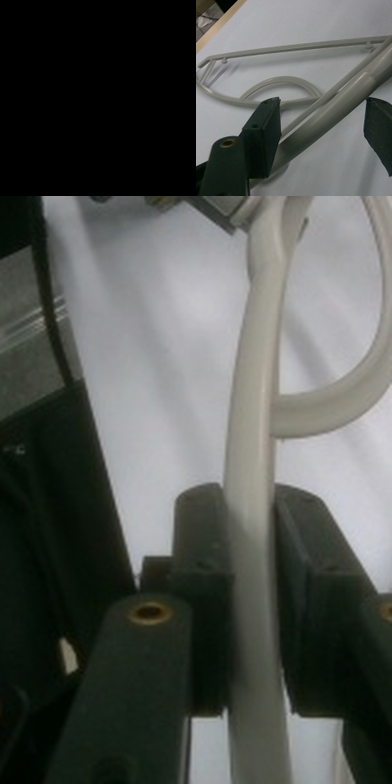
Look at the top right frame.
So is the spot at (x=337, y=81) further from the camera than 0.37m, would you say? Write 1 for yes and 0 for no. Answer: 0
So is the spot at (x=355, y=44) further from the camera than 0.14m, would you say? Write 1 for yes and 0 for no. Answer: 1
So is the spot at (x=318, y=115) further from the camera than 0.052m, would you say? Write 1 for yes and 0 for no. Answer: 1
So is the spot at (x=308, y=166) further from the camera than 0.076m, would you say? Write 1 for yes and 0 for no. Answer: 1
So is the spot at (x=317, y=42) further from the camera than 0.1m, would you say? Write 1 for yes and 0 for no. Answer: 1
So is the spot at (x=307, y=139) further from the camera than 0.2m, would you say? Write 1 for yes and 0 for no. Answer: 0
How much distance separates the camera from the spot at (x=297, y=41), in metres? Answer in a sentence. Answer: Along the camera's viewing axis, the spot at (x=297, y=41) is 0.308m out.
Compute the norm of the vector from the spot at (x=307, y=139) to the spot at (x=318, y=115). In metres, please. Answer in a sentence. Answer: Between the spot at (x=307, y=139) and the spot at (x=318, y=115), the distance is 0.016m.
